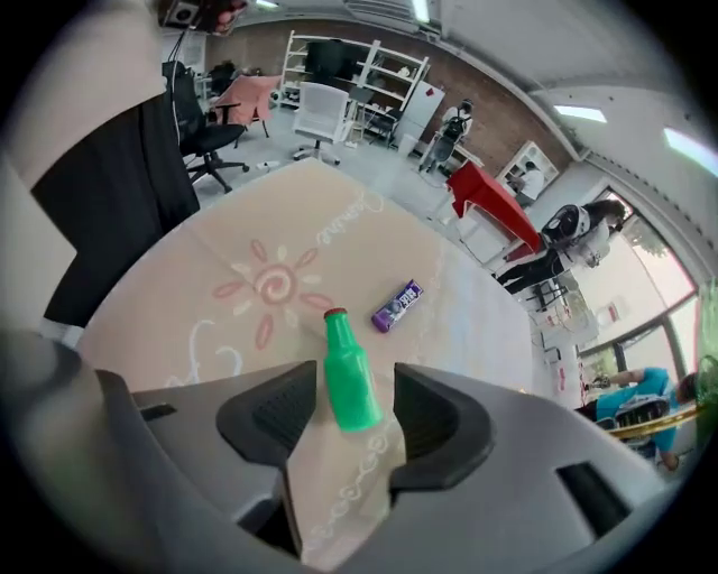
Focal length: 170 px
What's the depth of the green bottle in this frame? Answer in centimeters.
10.8 cm
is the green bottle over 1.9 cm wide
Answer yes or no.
Yes
